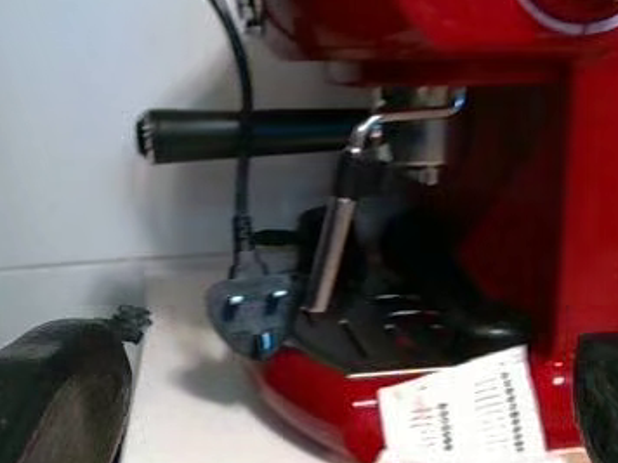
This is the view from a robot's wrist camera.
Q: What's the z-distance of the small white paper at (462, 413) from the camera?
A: The depth of the small white paper at (462, 413) is 30.2 cm.
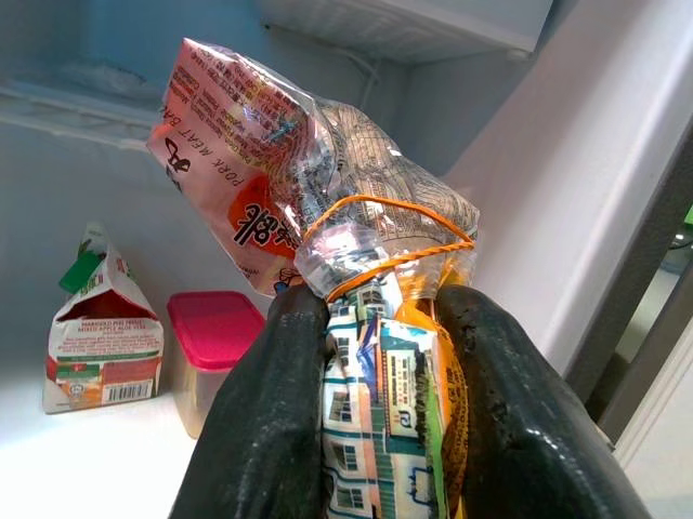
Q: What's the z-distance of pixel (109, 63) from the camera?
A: The depth of pixel (109, 63) is 42.8 cm.
